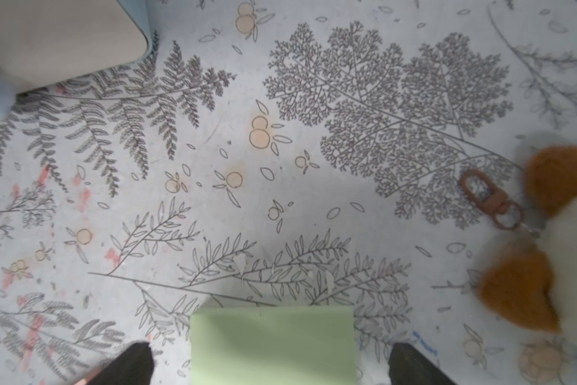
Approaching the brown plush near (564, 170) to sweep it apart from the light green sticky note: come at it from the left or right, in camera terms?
Left
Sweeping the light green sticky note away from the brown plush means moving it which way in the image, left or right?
Left
